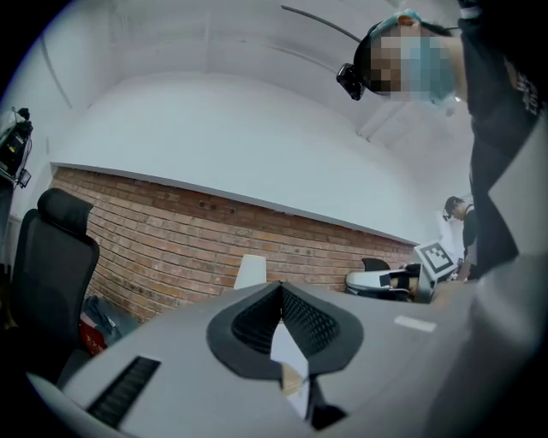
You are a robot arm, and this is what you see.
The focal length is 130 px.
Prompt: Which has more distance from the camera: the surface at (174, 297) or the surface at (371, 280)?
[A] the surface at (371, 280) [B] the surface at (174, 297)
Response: B

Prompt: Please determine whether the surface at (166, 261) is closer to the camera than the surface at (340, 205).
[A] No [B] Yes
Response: B

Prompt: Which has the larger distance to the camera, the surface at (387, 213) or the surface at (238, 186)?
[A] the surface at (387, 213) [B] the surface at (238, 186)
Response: A

